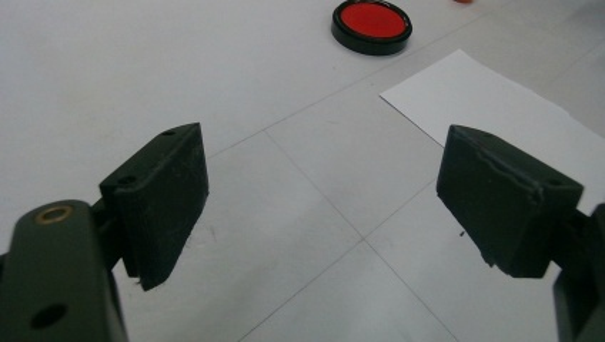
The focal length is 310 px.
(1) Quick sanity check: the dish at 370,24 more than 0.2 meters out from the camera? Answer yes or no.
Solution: yes
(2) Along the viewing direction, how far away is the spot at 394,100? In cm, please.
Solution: about 22.7 centimeters
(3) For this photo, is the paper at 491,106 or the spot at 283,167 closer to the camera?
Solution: the spot at 283,167
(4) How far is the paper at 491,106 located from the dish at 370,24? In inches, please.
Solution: about 4.6 inches
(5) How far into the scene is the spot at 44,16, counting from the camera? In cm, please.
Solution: about 24.5 centimeters
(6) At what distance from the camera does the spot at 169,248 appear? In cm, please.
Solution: about 7.9 centimeters
